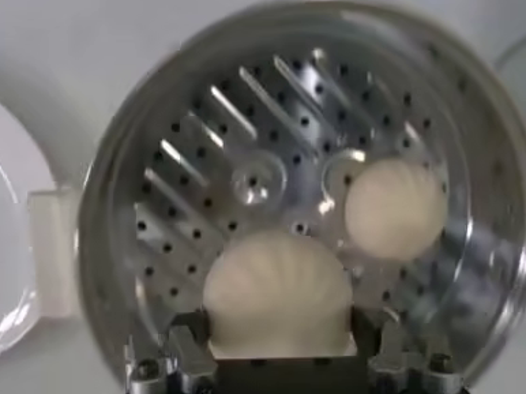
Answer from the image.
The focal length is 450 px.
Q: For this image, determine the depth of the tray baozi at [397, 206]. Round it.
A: About 31 centimeters.
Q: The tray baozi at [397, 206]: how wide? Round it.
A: About 7 centimeters.
